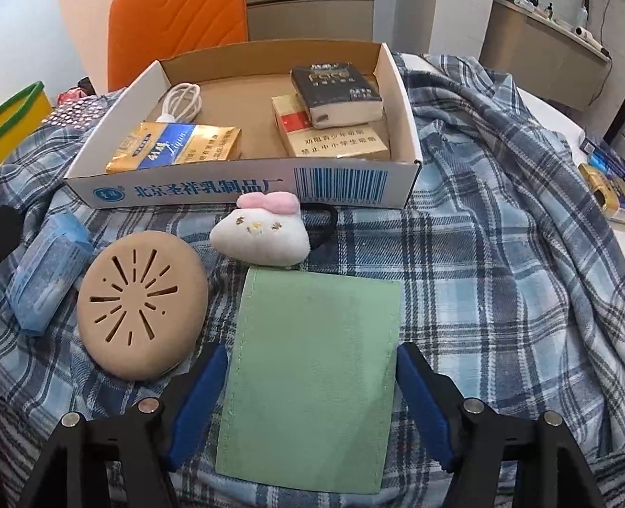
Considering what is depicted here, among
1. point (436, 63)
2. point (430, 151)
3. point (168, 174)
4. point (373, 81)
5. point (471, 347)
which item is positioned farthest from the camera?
point (436, 63)

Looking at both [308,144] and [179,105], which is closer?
[308,144]

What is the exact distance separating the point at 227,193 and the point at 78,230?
99mm

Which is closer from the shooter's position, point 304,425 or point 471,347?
point 304,425

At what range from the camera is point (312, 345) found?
11.5 cm

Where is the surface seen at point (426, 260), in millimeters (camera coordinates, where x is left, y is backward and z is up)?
(-63, -153, -3)

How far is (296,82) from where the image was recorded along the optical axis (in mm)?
179

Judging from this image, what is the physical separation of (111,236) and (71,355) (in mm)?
89

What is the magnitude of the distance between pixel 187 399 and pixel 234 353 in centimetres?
4.0

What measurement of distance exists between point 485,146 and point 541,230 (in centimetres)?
8.5

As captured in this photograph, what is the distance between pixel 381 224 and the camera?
15.4cm

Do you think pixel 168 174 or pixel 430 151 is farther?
pixel 430 151

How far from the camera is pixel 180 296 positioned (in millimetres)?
130

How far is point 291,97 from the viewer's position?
0.201 meters

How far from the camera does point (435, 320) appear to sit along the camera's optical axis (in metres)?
0.136

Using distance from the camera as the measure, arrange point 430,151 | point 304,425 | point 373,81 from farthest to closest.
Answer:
point 373,81, point 430,151, point 304,425

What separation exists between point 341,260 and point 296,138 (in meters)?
0.082

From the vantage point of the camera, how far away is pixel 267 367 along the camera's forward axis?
0.365ft

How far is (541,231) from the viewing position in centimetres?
15.6

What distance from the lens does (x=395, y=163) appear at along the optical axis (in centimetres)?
13.8

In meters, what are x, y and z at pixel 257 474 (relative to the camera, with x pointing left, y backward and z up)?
(0.022, -0.092, -0.087)

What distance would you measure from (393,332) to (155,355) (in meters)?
0.107

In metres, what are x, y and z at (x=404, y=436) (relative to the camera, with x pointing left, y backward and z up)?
(-0.041, -0.108, -0.081)
